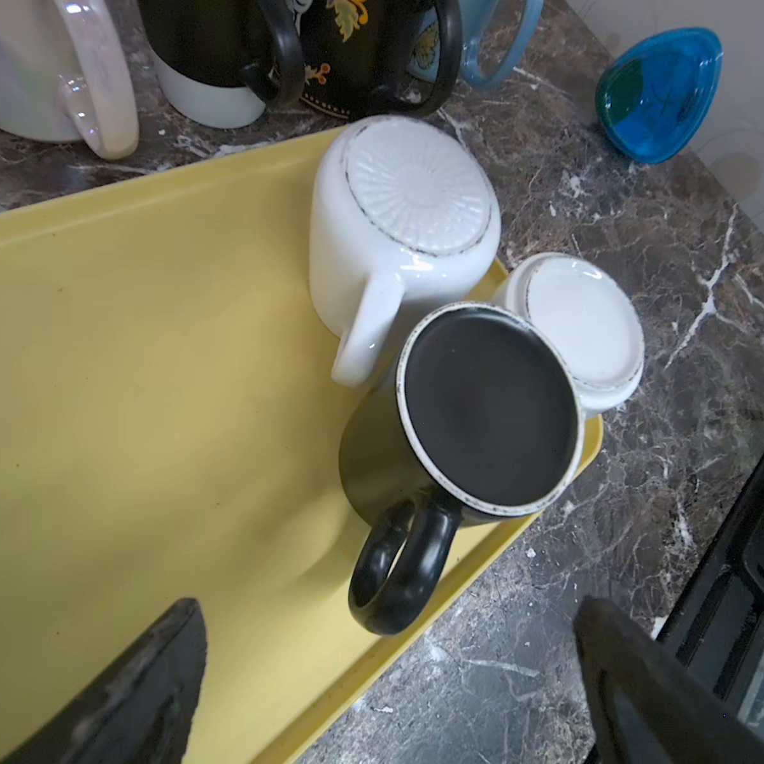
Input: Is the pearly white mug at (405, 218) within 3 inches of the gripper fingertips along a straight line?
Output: no
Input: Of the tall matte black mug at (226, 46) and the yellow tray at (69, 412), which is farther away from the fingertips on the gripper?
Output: the tall matte black mug
